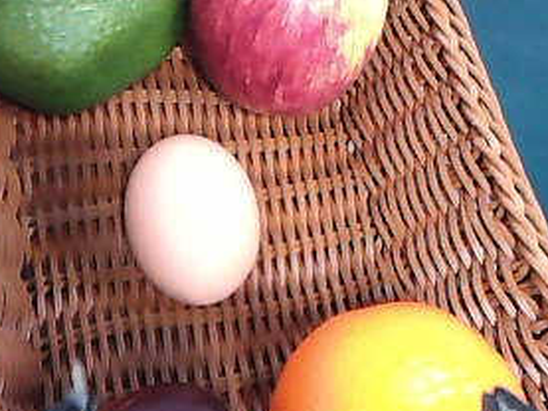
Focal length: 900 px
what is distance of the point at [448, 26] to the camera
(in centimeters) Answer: about 32.8 centimeters
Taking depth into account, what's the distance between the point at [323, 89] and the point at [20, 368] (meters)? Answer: about 0.138 meters
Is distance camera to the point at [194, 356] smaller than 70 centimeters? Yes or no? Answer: yes
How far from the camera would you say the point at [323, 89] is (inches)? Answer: about 12.6 inches
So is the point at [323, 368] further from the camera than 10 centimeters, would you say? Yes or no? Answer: yes
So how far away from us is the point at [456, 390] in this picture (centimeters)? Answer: about 25.2 centimeters
